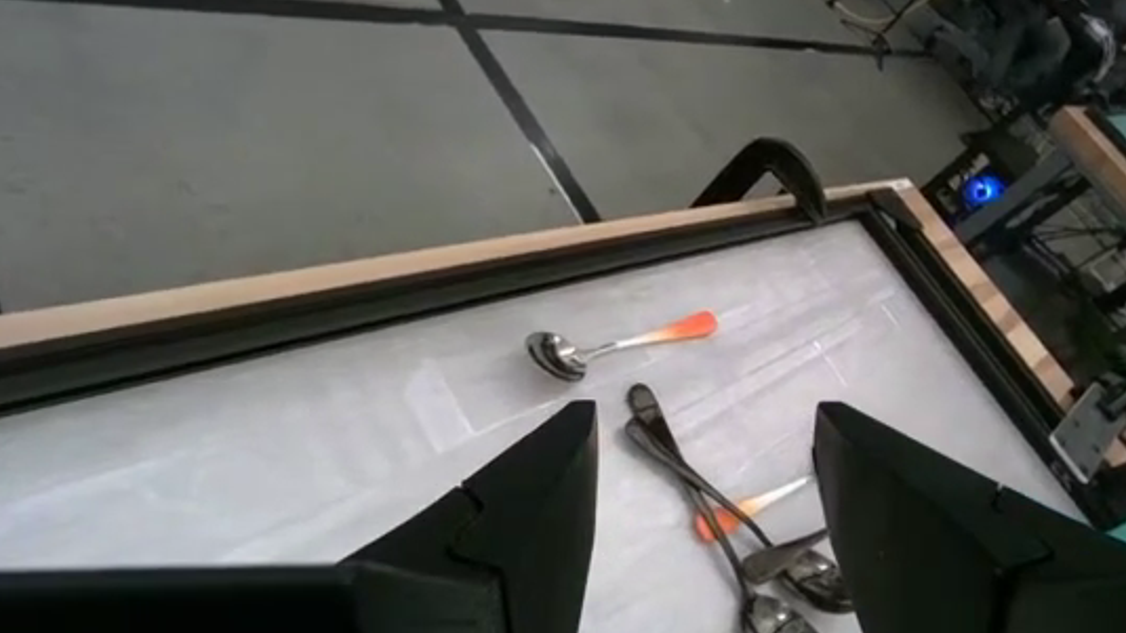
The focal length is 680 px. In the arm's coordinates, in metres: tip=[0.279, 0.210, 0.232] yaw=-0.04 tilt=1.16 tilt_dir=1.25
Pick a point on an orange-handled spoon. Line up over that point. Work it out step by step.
Orange-handled spoon: pixel (756, 503)
Spot straight below the gripper: below the image
Error right in the image ≈ 0.207 m
Error up in the image ≈ 0.135 m
Image right, in the arm's axes = (cos(yaw), sin(yaw)) = (cos(-0.04), sin(-0.04)) = (0.999, -0.040)
Image up, in the arm's axes = (-sin(yaw), cos(yaw)) = (0.040, 0.999)
Move = error right × image right + error up × image up = 0.207 × (0.999, -0.040) + 0.135 × (0.040, 0.999) = (0.212, 0.127) m
New position = tip + move = (0.279, 0.210) + (0.212, 0.127) = (0.491, 0.337) m
Length of the move = √(0.212² + 0.127²) = 0.247 m
Lined up already (within 0.02 m)? 0.247 ≥ 0.02, so no
